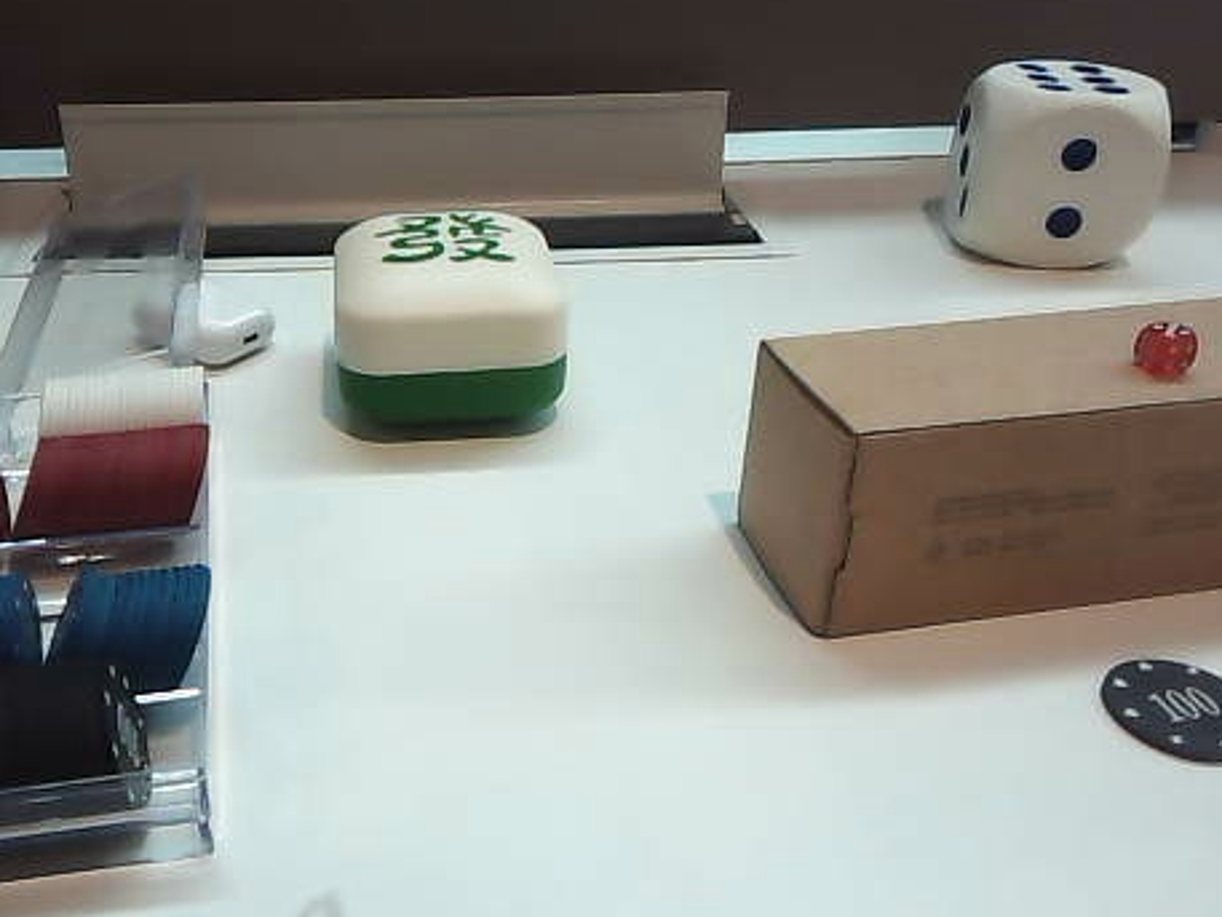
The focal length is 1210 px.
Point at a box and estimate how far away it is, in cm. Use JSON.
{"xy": [969, 469], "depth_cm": 33.2}
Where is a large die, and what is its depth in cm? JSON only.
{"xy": [1057, 159], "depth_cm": 56.5}
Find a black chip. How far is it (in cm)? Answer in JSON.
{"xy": [1169, 707], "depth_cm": 32.5}
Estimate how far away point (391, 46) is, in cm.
69.0
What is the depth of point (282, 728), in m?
0.326
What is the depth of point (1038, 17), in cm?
69.9
